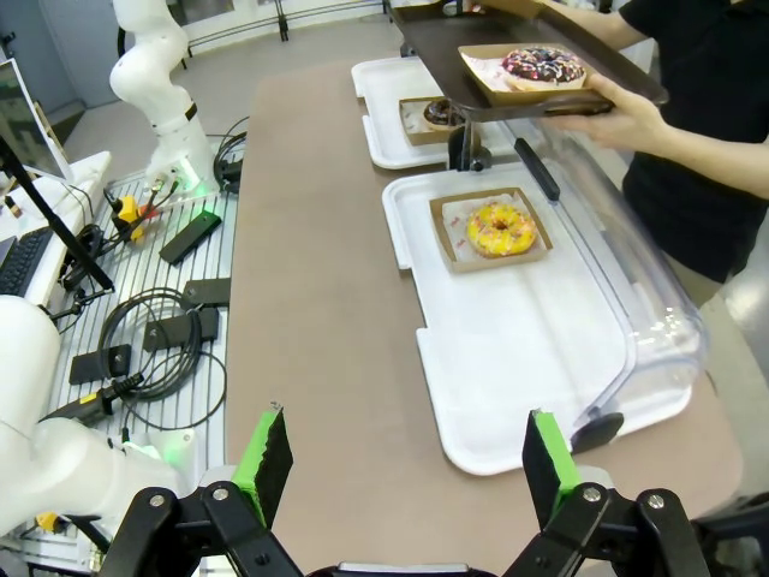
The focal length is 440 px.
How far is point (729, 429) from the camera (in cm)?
40.4
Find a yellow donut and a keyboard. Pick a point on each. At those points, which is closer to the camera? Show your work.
Yellow donut: at (500, 231), depth ≈ 57.6 cm
Keyboard: at (22, 253), depth ≈ 83.7 cm
Depths: 57.6 < 83.7
Closer: yellow donut
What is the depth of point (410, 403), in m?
0.481
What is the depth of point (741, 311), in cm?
142.9
